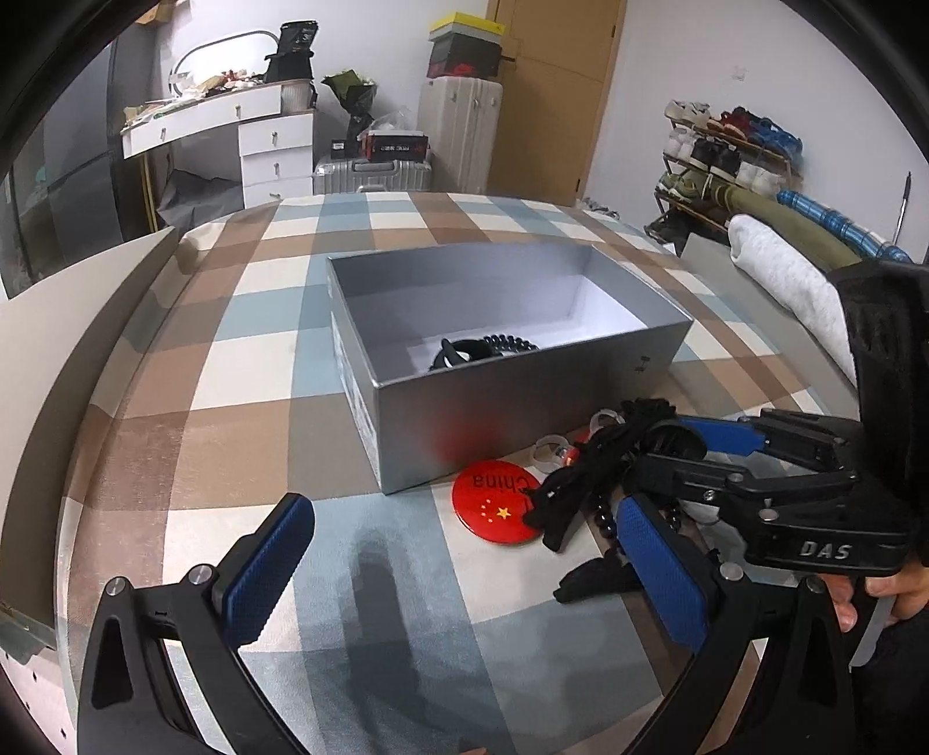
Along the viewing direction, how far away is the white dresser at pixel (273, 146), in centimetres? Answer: 109.2
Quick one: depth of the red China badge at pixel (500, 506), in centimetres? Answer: 14.4
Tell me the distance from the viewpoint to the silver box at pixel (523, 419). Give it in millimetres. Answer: 154
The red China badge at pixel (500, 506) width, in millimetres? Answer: 34
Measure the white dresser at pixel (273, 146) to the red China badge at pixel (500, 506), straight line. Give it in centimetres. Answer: 169.1
